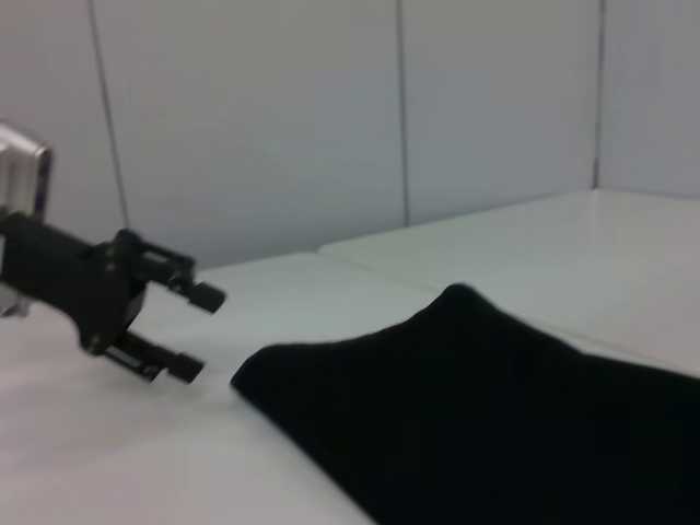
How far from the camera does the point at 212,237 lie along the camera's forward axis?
0.840 metres

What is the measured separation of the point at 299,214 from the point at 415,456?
0.563 m

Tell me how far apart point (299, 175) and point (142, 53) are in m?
0.239

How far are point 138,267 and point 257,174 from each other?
450 millimetres

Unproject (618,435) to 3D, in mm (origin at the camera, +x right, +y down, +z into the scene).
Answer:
(147, 97, 376)

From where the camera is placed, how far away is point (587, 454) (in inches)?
14.13

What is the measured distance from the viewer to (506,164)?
41.37 inches

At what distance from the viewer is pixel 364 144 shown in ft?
2.992

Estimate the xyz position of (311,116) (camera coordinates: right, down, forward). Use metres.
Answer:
(-0.059, -0.192, 0.862)

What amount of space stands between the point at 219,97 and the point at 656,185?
0.707 meters

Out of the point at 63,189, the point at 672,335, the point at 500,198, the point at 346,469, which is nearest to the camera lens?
the point at 346,469

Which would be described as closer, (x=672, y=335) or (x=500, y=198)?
(x=672, y=335)

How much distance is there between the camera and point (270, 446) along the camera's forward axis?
38.4cm

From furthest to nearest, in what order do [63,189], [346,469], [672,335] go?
[63,189], [672,335], [346,469]

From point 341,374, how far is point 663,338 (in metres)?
0.248

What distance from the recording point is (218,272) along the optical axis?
774mm

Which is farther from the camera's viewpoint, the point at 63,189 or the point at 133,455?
the point at 63,189

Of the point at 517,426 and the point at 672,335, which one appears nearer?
the point at 517,426

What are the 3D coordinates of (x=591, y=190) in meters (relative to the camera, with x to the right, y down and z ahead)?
(0.411, -0.129, 1.169)

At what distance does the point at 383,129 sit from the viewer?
3.021ft

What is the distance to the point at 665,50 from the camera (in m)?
1.008

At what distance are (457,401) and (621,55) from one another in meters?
0.848

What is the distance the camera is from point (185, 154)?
79.8 cm
